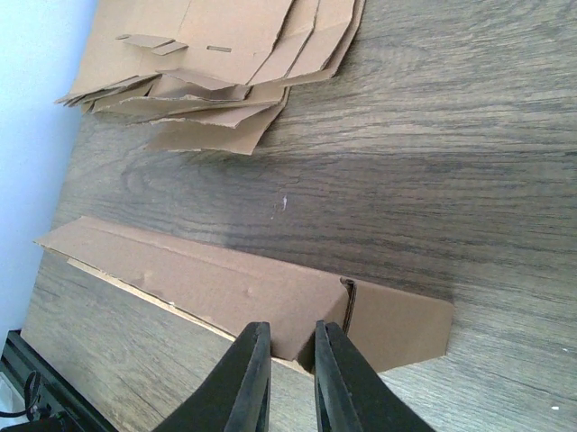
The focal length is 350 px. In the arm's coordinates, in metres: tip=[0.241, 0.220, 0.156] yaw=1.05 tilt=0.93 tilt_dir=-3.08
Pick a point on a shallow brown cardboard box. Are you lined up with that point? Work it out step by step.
Shallow brown cardboard box: at (229, 288)
Where the gripper would land, going straight down: (292, 342)
Gap right in the picture ≈ -0.029 m
Gap up in the picture ≈ 0.016 m
Picture right, in the arm's axes = (cos(yaw), sin(yaw)) = (cos(1.05), sin(1.05)) = (0.498, 0.867)
Picture up, in the arm's axes = (-sin(yaw), cos(yaw)) = (-0.867, 0.498)
Move = gap right × picture right + gap up × picture up = -0.029 × (0.498, 0.867) + 0.016 × (-0.867, 0.498) = (-0.028, -0.017) m
New position = tip + move = (0.241, 0.220) + (-0.028, -0.017) = (0.213, 0.203) m
Distance to move = √((-0.028)² + (-0.017)²) = 0.033 m
Lined up (within 0.02 m)? 0.033 ≥ 0.02, so no
